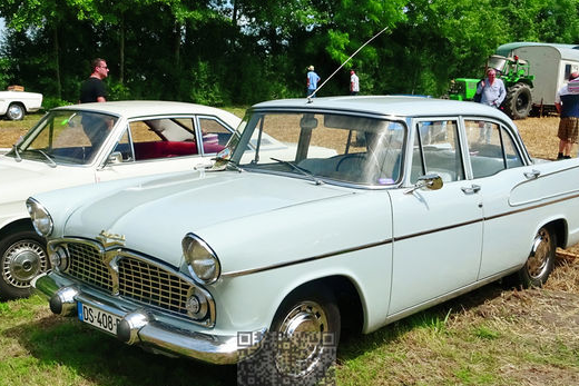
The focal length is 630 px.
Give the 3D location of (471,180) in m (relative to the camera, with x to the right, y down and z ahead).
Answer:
(1.27, -0.09, 4.38)

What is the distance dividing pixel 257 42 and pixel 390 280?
26.8m

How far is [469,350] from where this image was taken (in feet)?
13.4

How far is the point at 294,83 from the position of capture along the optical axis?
96.9 ft

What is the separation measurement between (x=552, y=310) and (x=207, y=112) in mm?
3655

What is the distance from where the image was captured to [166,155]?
6144mm

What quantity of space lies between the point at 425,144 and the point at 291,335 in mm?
1623

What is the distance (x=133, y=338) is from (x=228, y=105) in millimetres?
23759

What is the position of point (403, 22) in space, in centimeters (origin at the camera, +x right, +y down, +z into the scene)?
(578, -863, 3185)

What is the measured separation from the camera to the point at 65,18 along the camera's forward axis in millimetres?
22700

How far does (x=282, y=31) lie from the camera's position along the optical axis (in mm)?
29394

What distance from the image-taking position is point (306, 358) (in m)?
3.50

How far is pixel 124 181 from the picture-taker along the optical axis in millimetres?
4339

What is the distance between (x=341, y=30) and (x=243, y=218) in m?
27.8

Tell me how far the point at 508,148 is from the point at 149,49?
76.7 ft

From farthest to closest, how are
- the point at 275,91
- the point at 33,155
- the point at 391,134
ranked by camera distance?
1. the point at 275,91
2. the point at 33,155
3. the point at 391,134

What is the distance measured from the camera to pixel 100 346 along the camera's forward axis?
4160mm

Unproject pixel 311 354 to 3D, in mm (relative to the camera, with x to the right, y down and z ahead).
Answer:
(122, 905, 3516)

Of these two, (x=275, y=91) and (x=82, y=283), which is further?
(x=275, y=91)

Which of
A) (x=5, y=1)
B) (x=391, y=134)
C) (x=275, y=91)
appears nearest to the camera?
(x=391, y=134)

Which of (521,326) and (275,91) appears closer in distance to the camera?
(521,326)

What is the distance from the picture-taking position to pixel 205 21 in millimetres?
25285
